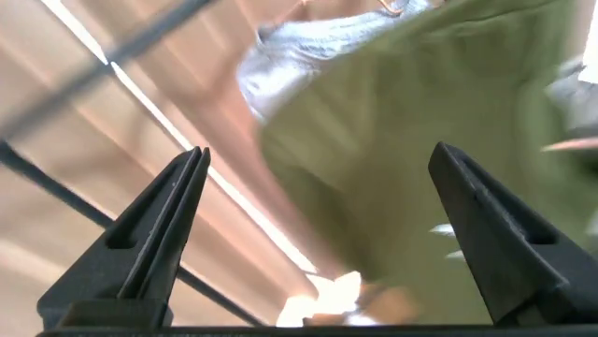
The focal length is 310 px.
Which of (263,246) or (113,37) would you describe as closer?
(113,37)

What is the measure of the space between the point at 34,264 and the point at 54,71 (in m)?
0.425

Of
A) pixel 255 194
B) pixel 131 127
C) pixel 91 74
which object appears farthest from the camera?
pixel 255 194

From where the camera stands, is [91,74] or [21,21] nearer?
[91,74]

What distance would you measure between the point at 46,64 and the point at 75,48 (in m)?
0.069

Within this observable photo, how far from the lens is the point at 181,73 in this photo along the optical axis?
2.053ft

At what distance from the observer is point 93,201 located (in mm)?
641

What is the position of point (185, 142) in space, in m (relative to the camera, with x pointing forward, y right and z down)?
(0.661, -0.227, -0.057)

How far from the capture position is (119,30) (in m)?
0.529

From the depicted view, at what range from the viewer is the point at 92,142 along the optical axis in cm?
62.8

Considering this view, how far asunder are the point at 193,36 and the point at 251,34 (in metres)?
0.115

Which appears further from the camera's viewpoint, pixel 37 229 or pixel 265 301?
pixel 265 301

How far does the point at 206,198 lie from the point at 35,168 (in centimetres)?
40.8

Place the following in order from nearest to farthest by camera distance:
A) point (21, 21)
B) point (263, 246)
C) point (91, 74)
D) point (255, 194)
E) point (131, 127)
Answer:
point (91, 74) → point (21, 21) → point (131, 127) → point (255, 194) → point (263, 246)

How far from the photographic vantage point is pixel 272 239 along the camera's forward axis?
0.950 m

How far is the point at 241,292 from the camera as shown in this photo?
1.035 m

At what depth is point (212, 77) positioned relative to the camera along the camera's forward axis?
66.0 centimetres

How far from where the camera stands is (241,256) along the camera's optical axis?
3.330 feet

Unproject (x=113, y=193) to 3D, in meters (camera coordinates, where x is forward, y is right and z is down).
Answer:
(0.670, -0.387, 0.052)

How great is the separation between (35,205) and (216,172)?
1.207 ft

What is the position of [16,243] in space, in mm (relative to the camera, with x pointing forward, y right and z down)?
(620, -552, 150)

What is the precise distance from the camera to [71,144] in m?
0.598

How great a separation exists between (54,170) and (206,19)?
0.404 metres
